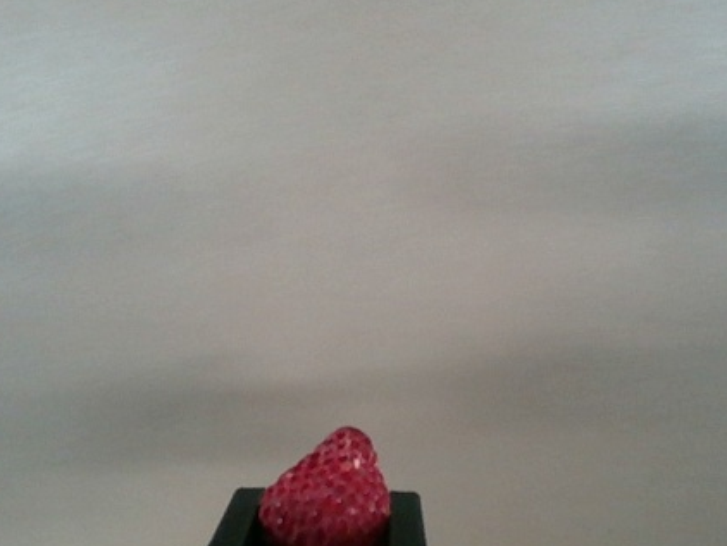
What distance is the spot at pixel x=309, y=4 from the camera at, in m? roughly 0.231 m
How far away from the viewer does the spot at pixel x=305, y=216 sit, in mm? roughly 246 mm
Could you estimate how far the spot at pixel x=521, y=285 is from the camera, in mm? roughly 249 mm
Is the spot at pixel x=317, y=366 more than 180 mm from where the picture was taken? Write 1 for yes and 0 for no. 1
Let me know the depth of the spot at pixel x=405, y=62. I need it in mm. roughly 234 mm
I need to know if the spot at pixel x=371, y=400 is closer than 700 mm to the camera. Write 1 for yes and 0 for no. 1
